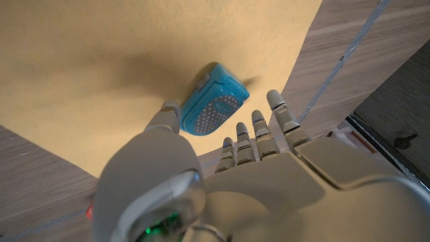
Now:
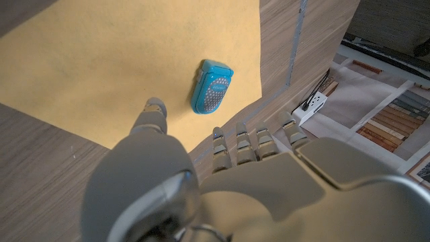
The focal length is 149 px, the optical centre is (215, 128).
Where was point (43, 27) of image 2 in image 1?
out of view
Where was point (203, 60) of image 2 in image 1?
[214, 63]
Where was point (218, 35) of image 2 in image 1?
[247, 37]
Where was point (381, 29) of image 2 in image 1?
[372, 110]
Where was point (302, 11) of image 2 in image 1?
[343, 60]
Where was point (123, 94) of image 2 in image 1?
[64, 56]
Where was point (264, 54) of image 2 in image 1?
[287, 89]
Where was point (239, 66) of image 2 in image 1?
[256, 91]
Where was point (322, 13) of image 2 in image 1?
[357, 72]
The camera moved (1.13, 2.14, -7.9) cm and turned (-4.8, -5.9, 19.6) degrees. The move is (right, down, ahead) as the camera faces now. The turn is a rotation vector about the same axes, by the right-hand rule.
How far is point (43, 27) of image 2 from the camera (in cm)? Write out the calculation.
Match in image 1: out of view, so can't triangulate
Depth by eye ≈ 12.6 cm
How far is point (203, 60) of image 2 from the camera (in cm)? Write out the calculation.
Match in image 1: (214, 63)
Lens distortion: small, but non-square pixels can throw off triangulation
Depth by eye ≈ 23.2 cm
